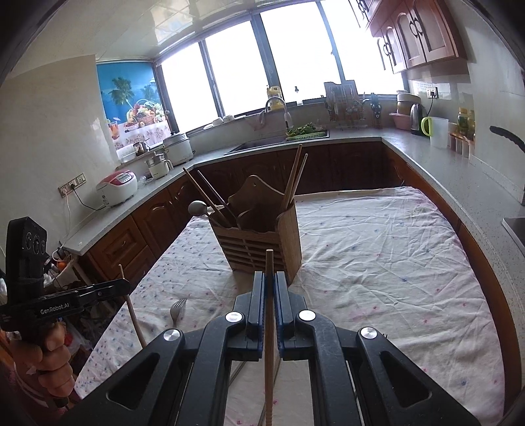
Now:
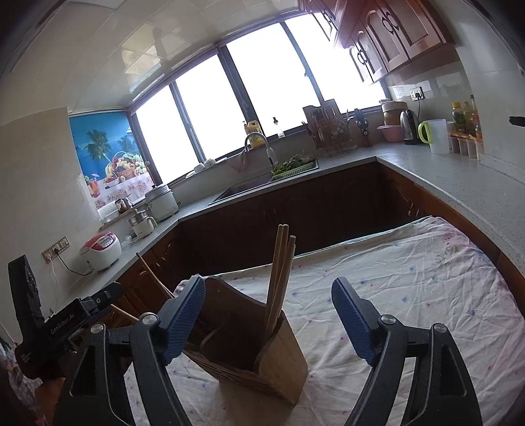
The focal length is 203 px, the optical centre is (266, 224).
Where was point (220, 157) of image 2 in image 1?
[239, 114]
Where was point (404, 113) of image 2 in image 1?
[415, 106]
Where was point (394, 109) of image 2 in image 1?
[407, 101]
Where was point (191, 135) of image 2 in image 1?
[214, 91]
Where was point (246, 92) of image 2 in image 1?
[272, 59]
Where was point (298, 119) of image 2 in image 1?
[318, 92]
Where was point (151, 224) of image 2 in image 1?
[167, 167]
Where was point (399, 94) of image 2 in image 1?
[417, 89]
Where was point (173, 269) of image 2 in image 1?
[183, 208]
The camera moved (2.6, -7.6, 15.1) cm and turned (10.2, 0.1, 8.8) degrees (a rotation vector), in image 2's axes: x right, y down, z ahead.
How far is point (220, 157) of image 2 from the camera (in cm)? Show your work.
Same point in image 1: (239, 114)
Lens distortion: too large to triangulate
Depth ~ 193.4 cm
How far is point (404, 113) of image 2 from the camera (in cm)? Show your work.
Same point in image 1: (415, 106)
Lens distortion: too large to triangulate
Depth ~ 88.0 cm
